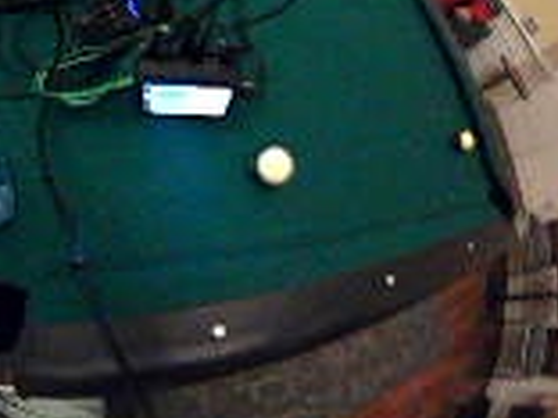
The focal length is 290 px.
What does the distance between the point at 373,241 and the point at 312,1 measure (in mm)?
495

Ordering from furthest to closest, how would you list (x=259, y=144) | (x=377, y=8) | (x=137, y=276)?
(x=377, y=8) > (x=259, y=144) > (x=137, y=276)

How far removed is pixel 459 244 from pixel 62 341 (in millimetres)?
665

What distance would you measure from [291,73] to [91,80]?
0.32m

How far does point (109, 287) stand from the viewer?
0.29m

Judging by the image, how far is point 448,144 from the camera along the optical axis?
1.946 feet

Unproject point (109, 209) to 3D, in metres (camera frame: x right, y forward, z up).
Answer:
(-0.208, 0.322, -0.006)

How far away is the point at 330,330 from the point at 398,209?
0.25 meters

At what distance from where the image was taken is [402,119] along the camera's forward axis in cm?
54.3

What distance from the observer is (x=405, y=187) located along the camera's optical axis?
0.51 m

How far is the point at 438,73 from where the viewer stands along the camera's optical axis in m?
0.64

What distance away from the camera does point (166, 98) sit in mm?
313

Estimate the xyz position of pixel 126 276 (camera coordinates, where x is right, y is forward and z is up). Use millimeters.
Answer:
(-168, 297, -82)

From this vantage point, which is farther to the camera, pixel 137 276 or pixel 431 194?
pixel 431 194

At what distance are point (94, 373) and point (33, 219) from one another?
0.20m

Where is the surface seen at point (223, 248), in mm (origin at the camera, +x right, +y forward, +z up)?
(-71, 375, -52)

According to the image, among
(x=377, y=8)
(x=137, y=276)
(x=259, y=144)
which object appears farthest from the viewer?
(x=377, y=8)

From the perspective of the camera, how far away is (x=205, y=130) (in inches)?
15.24

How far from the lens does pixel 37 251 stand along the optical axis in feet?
0.91

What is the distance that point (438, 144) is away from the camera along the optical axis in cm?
57.6

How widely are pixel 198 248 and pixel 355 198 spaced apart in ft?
0.84

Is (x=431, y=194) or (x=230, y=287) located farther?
(x=431, y=194)
